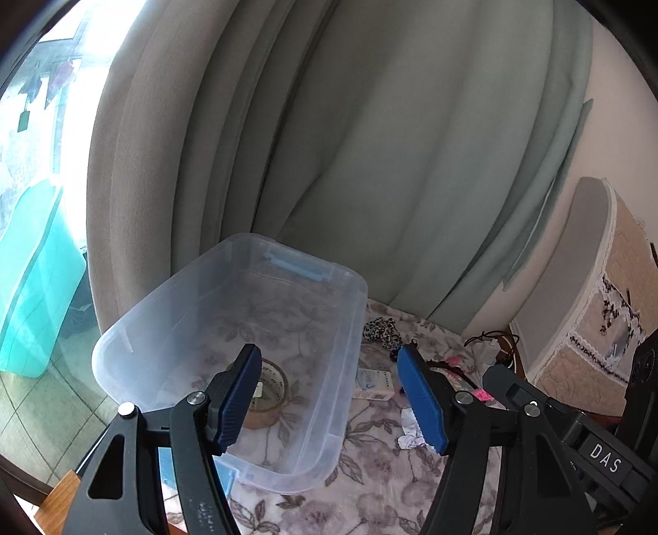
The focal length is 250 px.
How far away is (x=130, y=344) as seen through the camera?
0.175m

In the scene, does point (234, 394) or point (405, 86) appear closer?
point (234, 394)

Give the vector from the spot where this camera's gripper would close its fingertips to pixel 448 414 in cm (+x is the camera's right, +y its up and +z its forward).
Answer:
(4.0, -0.9, -6.2)

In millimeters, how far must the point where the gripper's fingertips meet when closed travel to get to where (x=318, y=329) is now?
368

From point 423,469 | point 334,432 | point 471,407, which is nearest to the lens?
point 471,407

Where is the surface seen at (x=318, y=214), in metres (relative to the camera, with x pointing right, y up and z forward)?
(-0.021, 0.144, 0.519)

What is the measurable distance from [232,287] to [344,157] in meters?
0.305

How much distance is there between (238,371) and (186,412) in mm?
30

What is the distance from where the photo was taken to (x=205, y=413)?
7.1cm

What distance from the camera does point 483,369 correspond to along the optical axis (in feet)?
1.650

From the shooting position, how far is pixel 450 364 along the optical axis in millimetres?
429

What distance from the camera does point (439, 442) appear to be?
6.3 cm

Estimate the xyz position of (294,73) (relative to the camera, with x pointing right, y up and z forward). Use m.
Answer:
(-0.061, 0.383, 0.344)

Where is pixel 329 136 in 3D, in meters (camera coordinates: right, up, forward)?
(0.002, 0.281, 0.430)

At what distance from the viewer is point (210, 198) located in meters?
0.365

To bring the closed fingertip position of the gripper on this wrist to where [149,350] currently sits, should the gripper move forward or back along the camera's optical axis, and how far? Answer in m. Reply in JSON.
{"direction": "forward", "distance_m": 0.076}

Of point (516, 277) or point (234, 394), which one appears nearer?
point (234, 394)

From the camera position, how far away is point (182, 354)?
13.10 inches

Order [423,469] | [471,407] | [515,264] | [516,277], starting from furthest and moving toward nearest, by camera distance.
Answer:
[516,277] > [515,264] > [423,469] > [471,407]

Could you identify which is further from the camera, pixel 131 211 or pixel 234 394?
pixel 131 211

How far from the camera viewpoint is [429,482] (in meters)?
0.266

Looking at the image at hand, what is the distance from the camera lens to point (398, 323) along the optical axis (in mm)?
586

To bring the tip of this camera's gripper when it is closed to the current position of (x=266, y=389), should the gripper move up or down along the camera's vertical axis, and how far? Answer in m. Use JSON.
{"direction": "down", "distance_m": 0.103}

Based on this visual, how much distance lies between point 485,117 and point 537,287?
1.349 feet

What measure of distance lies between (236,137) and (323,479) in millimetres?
445

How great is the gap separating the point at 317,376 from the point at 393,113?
0.472m

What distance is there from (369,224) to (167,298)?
0.399 meters
